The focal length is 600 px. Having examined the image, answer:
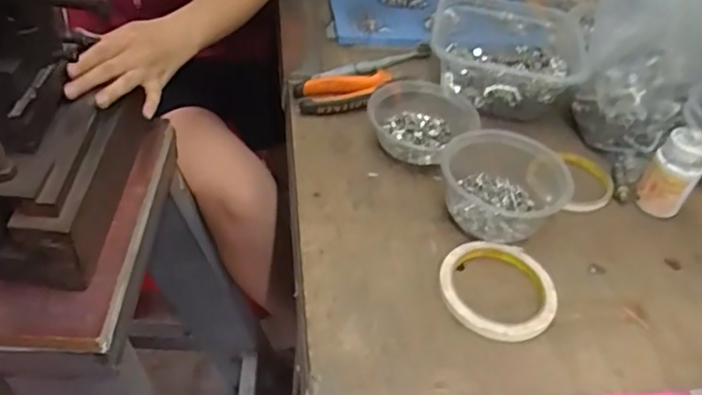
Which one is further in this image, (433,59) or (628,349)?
(433,59)

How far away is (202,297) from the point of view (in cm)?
91.7

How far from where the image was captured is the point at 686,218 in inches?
23.81

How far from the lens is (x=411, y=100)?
676 mm

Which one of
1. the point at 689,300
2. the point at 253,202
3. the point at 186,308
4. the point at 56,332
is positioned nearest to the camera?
the point at 56,332

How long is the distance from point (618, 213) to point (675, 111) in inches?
5.63

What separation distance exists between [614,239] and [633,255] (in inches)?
0.87

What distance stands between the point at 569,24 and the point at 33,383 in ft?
2.513

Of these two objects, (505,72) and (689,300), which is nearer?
(689,300)

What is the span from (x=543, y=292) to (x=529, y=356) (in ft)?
0.206

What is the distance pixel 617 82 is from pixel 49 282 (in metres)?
0.594

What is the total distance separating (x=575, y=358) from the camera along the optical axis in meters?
0.476

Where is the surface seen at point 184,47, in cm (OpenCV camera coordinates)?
(-18.2, -16.4, 64.4)

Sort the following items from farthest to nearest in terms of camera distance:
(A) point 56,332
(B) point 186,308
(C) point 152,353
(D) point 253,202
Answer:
(C) point 152,353 → (B) point 186,308 → (D) point 253,202 → (A) point 56,332

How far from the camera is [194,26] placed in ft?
2.107

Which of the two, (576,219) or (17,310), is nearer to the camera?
(17,310)

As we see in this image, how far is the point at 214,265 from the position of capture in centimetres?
83.9

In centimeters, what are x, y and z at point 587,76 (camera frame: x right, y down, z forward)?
(25.6, -13.1, 64.8)

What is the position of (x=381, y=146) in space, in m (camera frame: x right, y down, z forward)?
(0.032, -0.053, 0.616)

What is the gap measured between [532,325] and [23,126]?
1.475ft

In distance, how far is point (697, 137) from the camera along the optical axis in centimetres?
56.7

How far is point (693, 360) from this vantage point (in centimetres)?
49.5

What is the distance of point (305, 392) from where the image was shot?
436 millimetres
